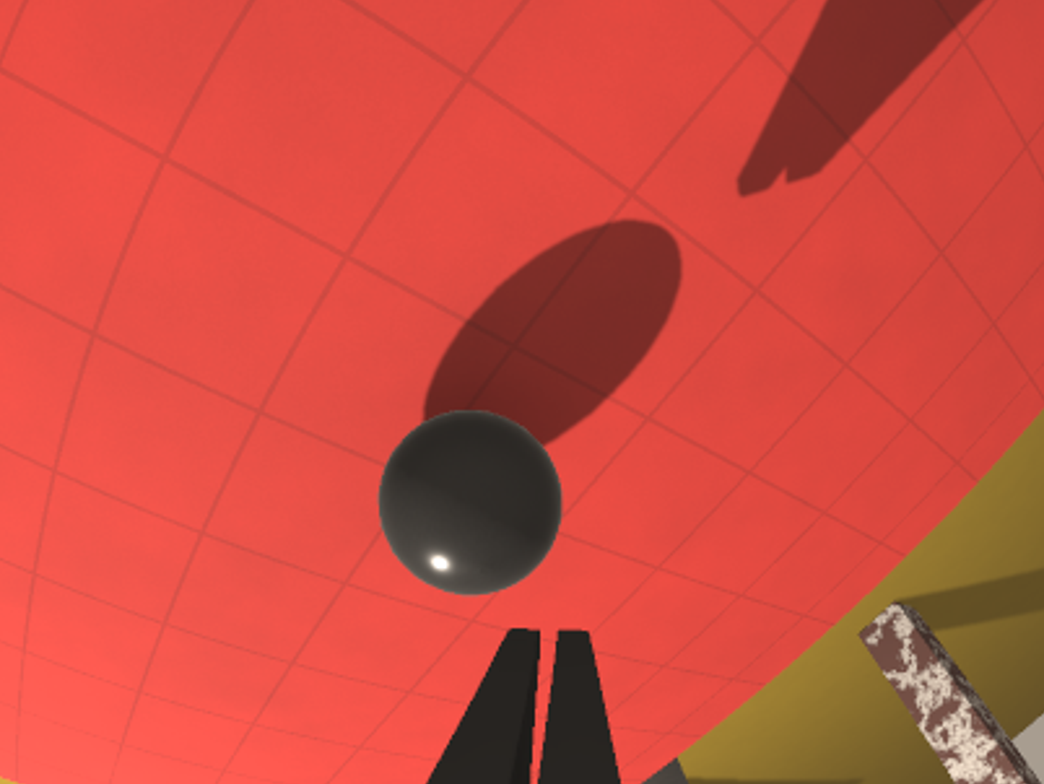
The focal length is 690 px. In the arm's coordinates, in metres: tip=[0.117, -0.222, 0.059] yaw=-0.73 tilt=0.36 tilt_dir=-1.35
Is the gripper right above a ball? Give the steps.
Ball: pixel (471, 502)
Where the gripper would land: (527, 565)
Error right in the image: about -0.009 m
Error up in the image: about 0.017 m
Image right, in the arm's axes = (cos(yaw), sin(yaw)) = (cos(-0.73), sin(-0.73)) = (0.745, -0.667)
Image up, in the arm's axes = (-sin(yaw), cos(yaw)) = (0.667, 0.745)
Move = error right * image right + error up * image up = -0.009 * (0.745, -0.667) + 0.017 * (0.667, 0.745) = (0.005, 0.019) m
Goal = tip + move = (0.117, -0.222) + (0.005, 0.019) = (0.122, -0.203) m
Distance to move = sqrt(0.005^2 + 0.019^2) = 0.01965 m
Lined up (within 0.02 m)? 0.01965 < 0.02, so yes
